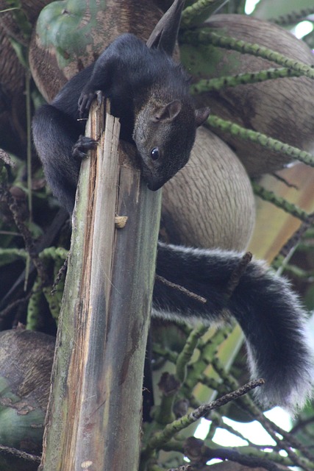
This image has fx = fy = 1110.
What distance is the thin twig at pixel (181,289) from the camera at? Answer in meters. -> 0.78 meters.
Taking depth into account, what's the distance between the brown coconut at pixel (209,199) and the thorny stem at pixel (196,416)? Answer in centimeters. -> 28 centimeters.
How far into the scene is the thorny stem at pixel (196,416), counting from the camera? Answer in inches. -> 29 inches.
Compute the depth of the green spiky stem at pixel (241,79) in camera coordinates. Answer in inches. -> 36 inches.
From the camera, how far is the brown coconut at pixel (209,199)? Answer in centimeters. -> 96 centimeters.
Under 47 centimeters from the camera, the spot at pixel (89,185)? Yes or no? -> No.
